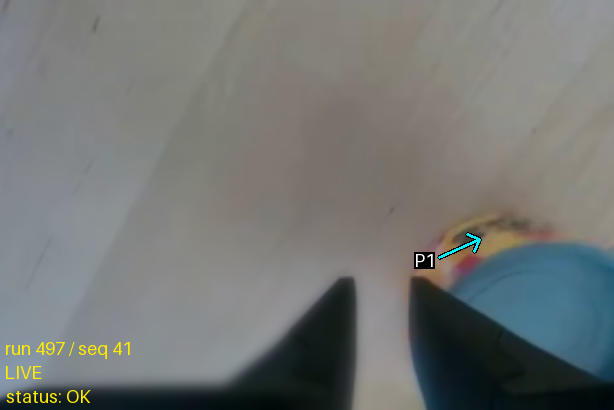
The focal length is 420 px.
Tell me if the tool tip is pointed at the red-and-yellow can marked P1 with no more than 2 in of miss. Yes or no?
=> Yes.
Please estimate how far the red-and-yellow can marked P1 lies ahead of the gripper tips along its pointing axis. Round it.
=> ~1 in.
